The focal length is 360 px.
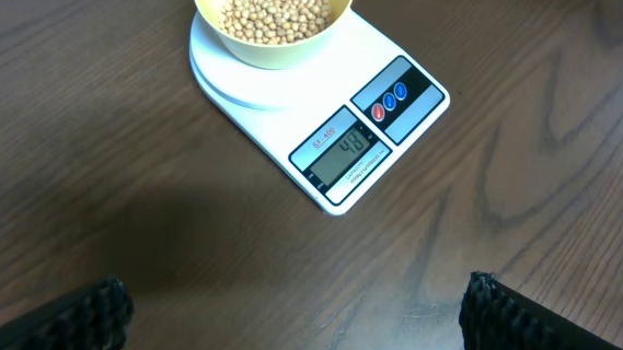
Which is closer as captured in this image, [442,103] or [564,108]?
[442,103]

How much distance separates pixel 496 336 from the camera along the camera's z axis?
8.2cm

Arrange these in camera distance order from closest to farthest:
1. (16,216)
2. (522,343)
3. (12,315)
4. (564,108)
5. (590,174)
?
(522,343), (12,315), (16,216), (590,174), (564,108)

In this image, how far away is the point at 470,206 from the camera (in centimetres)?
29.3

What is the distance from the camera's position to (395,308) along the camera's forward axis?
0.263 metres

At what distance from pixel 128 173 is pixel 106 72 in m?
0.105

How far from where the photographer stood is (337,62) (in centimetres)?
30.3

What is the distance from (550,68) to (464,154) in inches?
5.29

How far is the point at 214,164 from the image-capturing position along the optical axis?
0.293 metres

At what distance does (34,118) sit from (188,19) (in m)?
0.166

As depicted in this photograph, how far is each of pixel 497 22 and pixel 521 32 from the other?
2.5 centimetres

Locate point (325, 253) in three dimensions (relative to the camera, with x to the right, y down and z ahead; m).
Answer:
(0.011, 0.060, 0.274)

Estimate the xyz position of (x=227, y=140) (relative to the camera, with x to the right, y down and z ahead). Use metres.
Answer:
(-0.072, -0.029, 0.301)

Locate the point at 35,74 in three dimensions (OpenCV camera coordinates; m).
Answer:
(-0.253, -0.092, 0.313)

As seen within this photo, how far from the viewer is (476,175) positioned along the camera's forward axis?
11.92 inches

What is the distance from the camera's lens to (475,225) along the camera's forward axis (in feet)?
0.944

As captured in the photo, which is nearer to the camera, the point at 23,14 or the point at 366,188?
the point at 366,188

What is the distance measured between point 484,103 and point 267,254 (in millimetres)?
236

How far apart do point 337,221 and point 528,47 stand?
10.26 inches

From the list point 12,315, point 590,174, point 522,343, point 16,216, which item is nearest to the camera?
point 522,343

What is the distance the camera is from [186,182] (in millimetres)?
286

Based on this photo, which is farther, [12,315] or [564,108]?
[564,108]

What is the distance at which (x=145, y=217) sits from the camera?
27.5 cm
